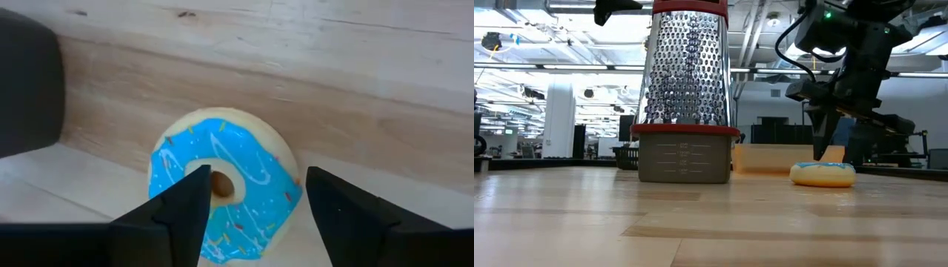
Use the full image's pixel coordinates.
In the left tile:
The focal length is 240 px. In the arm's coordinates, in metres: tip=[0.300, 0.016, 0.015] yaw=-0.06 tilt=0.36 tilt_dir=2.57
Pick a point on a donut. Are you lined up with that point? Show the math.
Donut: pixel (221, 185)
Spot straight below the gripper: (261, 175)
Gap right in the image ≈ -0.020 m
Gap up in the image ≈ -0.009 m
Image right, in the arm's axes = (cos(yaw), sin(yaw)) = (cos(-0.06), sin(-0.06)) = (0.998, -0.060)
Image up, in the arm's axes = (-sin(yaw), cos(yaw)) = (0.060, 0.998)
Move = gap right × image right + gap up × image up = -0.020 × (0.998, -0.060) + (-0.009) × (0.060, 0.998) = (-0.021, -0.008) m
Goal = tip + move = (0.300, 0.016) + (-0.021, -0.008) = (0.279, 0.008) m
Length of the move = √((-0.021)² + (-0.008)²) = 0.022 m
Lined up (within 0.02 m)? 0.022 ≥ 0.02, so no
